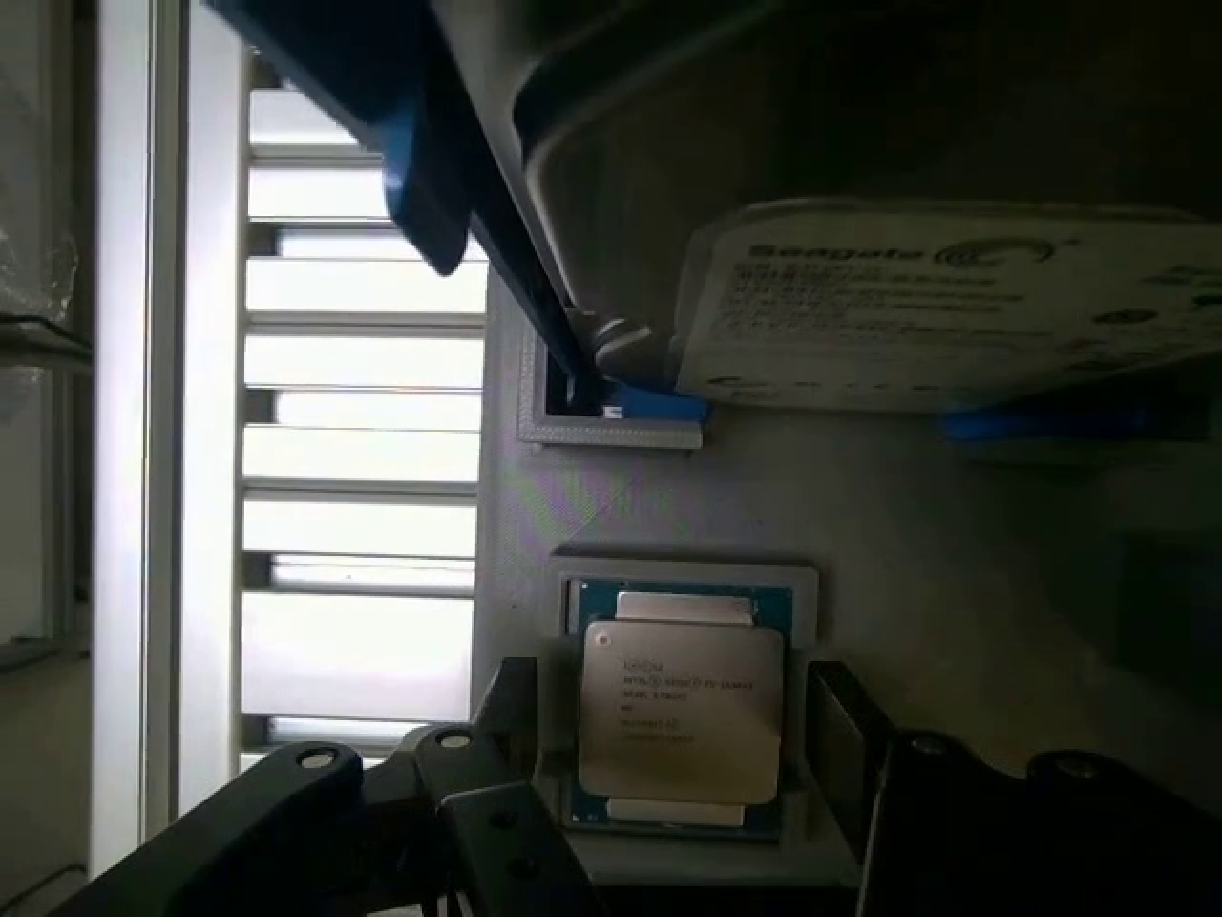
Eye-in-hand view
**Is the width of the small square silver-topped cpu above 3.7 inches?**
No.

